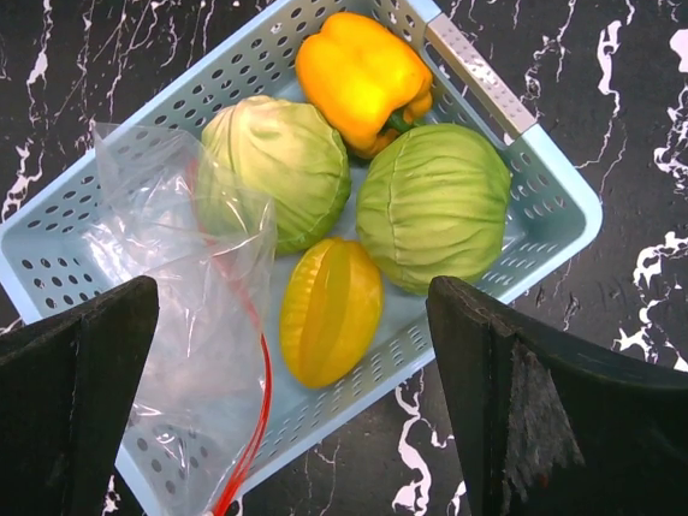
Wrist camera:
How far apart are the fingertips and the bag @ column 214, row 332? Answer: about 14.3 centimeters
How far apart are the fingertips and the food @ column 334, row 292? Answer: about 14.3 centimeters
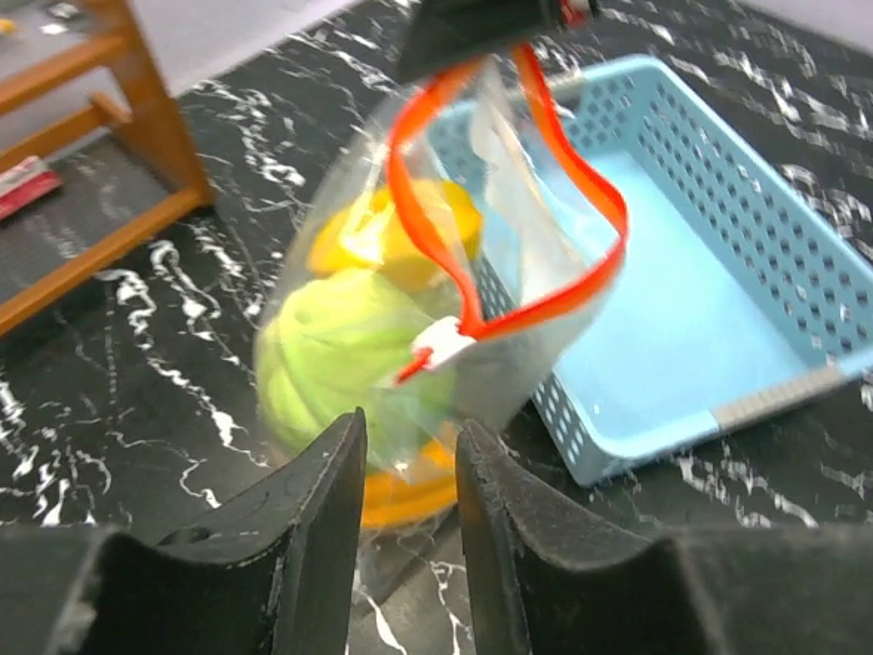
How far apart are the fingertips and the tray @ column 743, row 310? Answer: about 37.8 centimeters
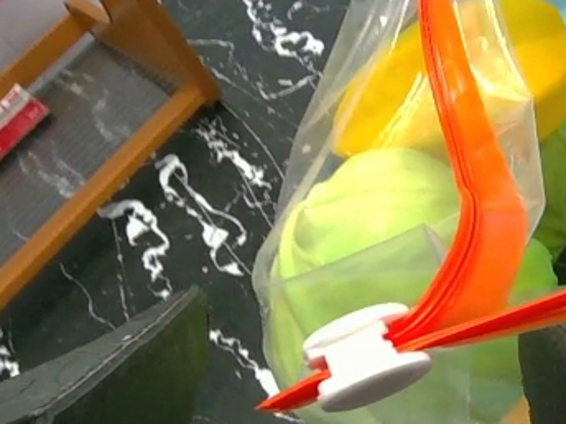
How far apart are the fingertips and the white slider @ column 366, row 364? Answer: about 3.6 centimeters
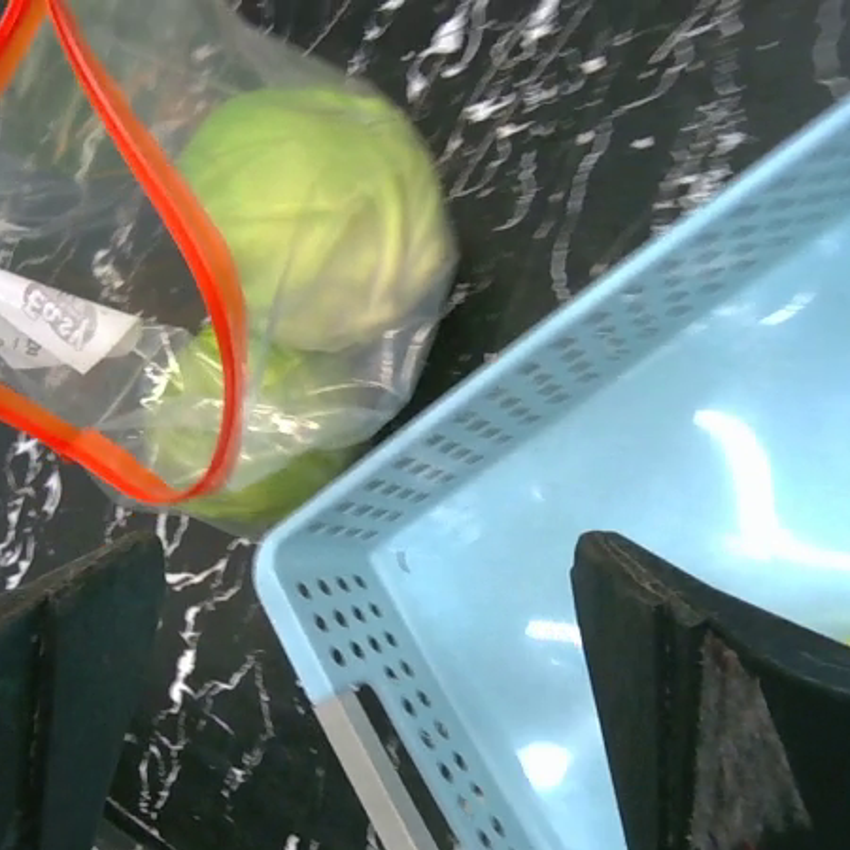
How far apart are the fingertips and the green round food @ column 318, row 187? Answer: about 14.5 centimeters
